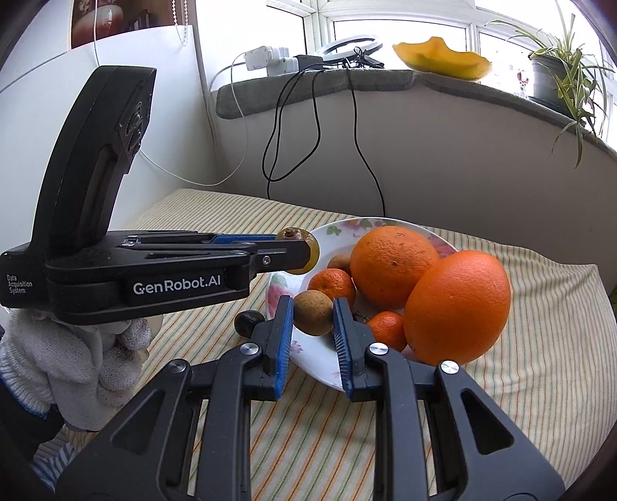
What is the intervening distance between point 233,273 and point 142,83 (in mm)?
88

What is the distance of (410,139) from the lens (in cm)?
34.0

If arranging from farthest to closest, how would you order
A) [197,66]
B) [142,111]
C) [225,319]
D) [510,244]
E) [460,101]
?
[197,66], [510,244], [460,101], [225,319], [142,111]

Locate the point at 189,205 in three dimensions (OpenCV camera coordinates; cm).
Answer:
(-21.7, -6.9, 38.6)

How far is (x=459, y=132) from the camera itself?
293 mm

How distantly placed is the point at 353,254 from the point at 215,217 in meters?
0.24

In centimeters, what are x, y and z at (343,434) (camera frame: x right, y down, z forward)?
(2.2, 12.4, 11.7)

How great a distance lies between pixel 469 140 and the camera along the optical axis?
0.957 feet

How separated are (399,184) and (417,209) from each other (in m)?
0.06

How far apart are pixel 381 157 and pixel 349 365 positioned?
0.38 metres

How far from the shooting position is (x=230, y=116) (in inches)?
17.76

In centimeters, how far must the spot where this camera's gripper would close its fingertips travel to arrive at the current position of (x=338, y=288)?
4.8

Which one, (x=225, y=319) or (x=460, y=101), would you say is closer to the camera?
(x=225, y=319)

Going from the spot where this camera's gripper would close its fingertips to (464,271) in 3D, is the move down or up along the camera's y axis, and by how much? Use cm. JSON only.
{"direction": "up", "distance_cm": 2.2}

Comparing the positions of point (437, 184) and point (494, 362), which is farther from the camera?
point (437, 184)

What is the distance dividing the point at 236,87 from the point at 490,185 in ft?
1.73

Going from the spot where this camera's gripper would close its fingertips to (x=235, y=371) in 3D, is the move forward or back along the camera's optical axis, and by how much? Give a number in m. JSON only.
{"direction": "back", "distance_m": 0.065}

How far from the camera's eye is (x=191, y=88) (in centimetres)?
41.5

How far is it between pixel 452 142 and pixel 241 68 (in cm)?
51.6

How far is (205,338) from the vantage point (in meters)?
0.19

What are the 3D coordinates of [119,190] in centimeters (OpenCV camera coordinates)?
(-36.8, -10.4, 34.3)

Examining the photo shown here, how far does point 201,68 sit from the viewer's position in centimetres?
40.9

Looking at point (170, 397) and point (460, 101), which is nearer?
point (170, 397)

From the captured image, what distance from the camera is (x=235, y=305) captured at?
0.710 feet

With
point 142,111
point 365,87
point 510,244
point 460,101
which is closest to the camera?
point 142,111

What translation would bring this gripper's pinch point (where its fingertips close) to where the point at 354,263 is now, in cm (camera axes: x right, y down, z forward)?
(3.3, -2.1, 5.4)

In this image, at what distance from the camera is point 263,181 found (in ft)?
1.68
